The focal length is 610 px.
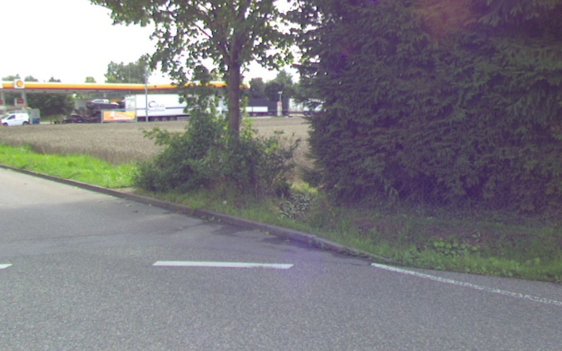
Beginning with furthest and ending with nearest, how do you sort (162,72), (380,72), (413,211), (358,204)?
(162,72)
(358,204)
(413,211)
(380,72)

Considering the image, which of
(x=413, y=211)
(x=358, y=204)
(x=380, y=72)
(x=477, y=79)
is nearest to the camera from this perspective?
(x=477, y=79)

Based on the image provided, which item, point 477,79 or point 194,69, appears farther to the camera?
point 194,69

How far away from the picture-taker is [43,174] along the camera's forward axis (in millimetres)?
17616

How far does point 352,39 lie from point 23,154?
16.6 metres

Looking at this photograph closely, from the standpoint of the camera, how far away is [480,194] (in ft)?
29.0

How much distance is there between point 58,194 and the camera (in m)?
13.7

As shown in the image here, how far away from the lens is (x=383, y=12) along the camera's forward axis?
8.08 metres

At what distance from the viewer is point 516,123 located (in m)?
7.84

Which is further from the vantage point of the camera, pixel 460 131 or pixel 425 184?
pixel 425 184

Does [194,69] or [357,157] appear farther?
[194,69]

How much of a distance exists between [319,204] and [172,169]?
3028mm

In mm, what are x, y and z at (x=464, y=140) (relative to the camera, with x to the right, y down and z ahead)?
(2485, -457, 8122)

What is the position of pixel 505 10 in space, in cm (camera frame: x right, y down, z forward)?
(291, -207, 758)

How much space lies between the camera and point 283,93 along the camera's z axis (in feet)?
31.3

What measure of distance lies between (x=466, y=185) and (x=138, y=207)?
6.08 meters

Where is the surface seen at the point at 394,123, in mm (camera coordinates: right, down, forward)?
(1684, -757, 8905)

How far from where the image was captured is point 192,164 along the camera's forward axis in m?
10.3

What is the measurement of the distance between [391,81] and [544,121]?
203 cm

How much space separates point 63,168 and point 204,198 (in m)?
8.61

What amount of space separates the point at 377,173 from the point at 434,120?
111 centimetres

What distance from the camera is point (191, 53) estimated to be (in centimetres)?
1410

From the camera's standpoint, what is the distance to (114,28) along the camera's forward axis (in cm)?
1310
